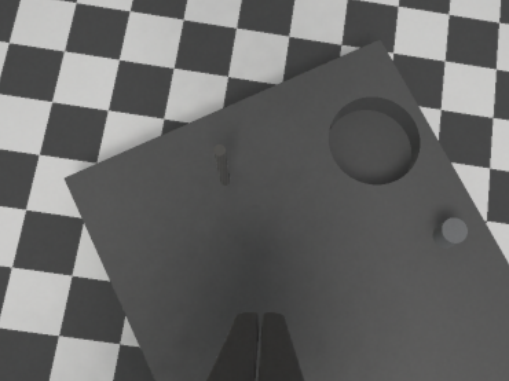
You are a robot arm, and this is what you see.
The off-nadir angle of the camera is 16°.
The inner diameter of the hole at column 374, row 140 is 0.045 m.
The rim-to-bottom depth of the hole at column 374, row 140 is 0.016 m.
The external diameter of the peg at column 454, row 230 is 0.012 m.
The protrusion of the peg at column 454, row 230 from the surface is 0.013 m.
